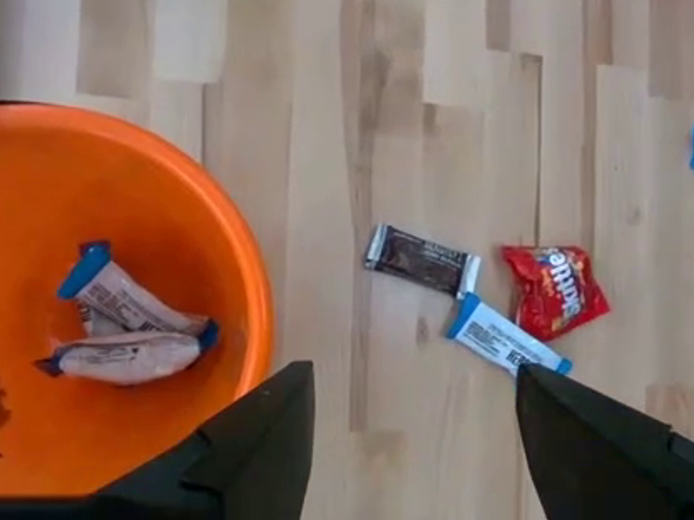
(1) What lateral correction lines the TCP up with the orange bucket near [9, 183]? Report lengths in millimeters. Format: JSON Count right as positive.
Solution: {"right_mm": -166}
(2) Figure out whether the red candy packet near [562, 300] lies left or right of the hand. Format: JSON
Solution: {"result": "right"}
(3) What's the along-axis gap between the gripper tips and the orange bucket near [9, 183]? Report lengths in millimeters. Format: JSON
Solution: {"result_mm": 136}
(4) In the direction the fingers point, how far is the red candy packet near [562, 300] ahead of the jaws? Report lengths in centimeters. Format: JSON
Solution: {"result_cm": 24.1}
